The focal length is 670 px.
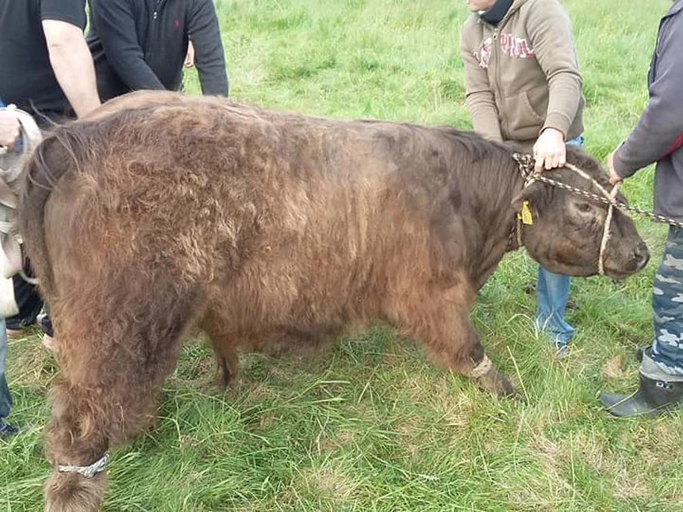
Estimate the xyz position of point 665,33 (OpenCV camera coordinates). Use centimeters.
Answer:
(149, -102, 308)

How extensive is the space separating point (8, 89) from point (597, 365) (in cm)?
389

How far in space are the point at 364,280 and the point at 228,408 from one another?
1015 mm

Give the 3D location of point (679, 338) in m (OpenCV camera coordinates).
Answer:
(1.80, 0.44, 3.57)

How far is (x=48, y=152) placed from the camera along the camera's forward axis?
2.84m

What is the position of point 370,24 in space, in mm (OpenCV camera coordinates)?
(471, -3832, 11063)

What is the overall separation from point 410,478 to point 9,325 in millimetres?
2790

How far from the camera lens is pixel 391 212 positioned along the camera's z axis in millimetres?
3369

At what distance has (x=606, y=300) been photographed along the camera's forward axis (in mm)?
4819

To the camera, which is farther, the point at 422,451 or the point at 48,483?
the point at 422,451

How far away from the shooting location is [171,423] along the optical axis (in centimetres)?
355

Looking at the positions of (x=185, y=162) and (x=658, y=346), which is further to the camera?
(x=658, y=346)

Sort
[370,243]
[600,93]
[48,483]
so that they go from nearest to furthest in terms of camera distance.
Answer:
[48,483] → [370,243] → [600,93]

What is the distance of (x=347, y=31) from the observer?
34.7 ft

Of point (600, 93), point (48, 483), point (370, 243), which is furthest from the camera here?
point (600, 93)

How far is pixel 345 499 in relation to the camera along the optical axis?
3.13 meters

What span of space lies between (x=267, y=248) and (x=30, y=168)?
1.06 meters

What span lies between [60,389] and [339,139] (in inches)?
68.1

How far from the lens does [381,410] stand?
3.74 m

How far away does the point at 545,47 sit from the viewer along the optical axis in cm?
379

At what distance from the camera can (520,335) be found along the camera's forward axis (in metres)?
4.23

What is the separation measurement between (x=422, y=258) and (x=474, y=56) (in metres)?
1.56
